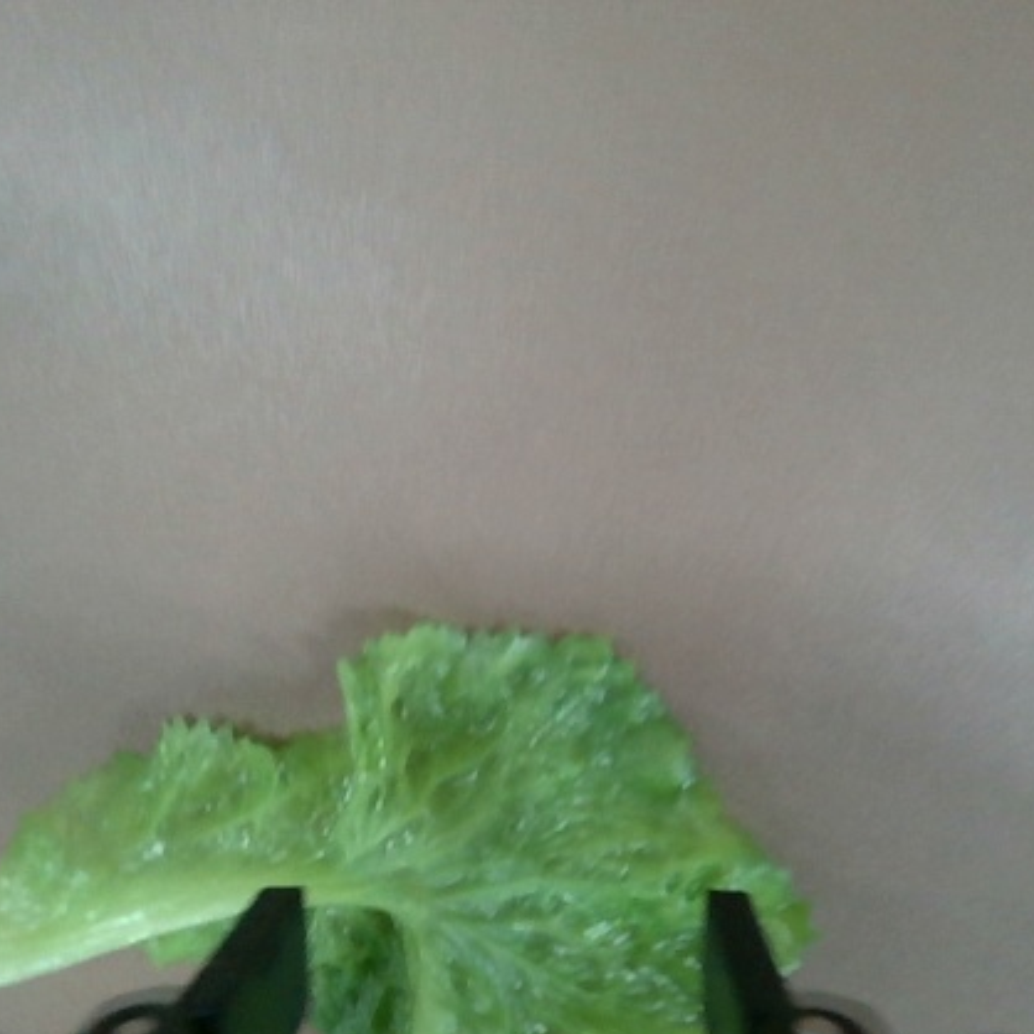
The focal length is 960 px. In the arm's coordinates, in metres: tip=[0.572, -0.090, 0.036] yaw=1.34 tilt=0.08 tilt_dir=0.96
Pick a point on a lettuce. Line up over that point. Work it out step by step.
Lettuce: at (508, 839)
Spot straight below the gripper: (500, 899)
Error right in the image ≈ 0.002 m
Error up in the image ≈ 0.012 m
Image right, in the arm's axes = (cos(yaw), sin(yaw)) = (cos(1.34), sin(1.34)) = (0.229, 0.973)
Image up, in the arm's axes = (-sin(yaw), cos(yaw)) = (-0.973, 0.229)
Move = error right · image right + error up · image up = 0.002 · (0.229, 0.973) + 0.012 · (-0.973, 0.229) = (-0.011, 0.005) m
Goal = tip + move = (0.572, -0.090) + (-0.011, 0.005) = (0.561, -0.085) m
Distance to move = √((-0.011)² + 0.005²) = 0.012 m
Already lined up (within 0.02 m)? 0.012 < 0.02, so yes
